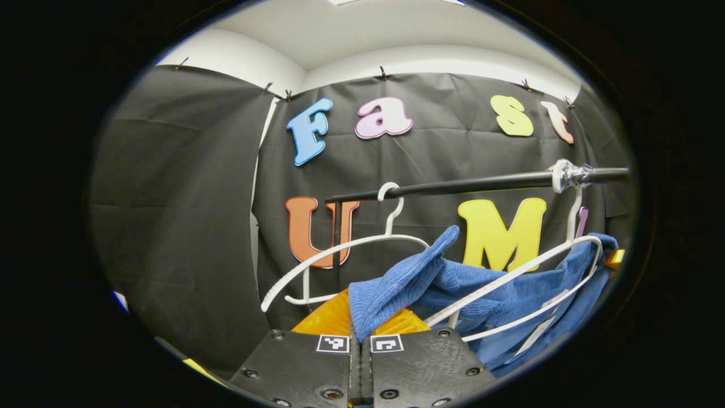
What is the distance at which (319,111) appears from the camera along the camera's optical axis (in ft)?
2.244

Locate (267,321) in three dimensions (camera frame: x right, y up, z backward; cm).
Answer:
(-45.1, -61.1, -61.3)

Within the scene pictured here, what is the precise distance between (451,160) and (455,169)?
3.7 cm

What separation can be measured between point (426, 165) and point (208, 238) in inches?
32.82

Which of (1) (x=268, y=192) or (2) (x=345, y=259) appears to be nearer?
(2) (x=345, y=259)

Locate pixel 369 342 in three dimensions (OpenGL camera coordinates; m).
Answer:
(0.003, -0.072, -0.063)

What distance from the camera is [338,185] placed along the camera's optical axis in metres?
0.637

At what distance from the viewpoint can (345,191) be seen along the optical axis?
0.628m

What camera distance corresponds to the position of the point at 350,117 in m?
0.645

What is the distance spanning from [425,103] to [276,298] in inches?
43.83

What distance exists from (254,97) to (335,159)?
2.026ft

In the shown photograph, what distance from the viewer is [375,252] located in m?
0.576

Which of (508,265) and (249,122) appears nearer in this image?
(508,265)

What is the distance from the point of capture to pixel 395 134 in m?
0.584

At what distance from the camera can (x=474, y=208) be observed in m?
0.477

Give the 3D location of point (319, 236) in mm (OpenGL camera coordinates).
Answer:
(-151, -113, -627)

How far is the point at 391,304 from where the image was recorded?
100 mm

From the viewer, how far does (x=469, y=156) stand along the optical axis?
20.17 inches

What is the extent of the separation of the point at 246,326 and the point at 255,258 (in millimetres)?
385
